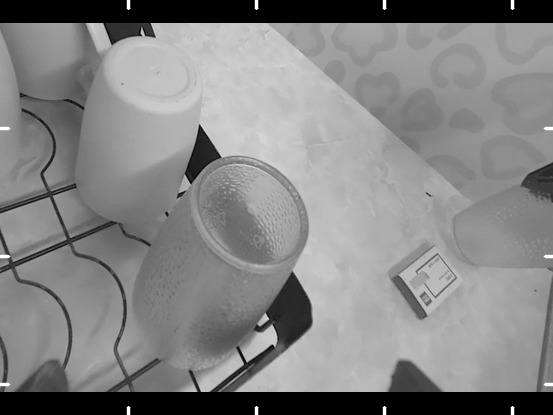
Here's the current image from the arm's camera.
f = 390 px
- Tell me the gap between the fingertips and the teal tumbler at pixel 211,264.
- 2.8 in
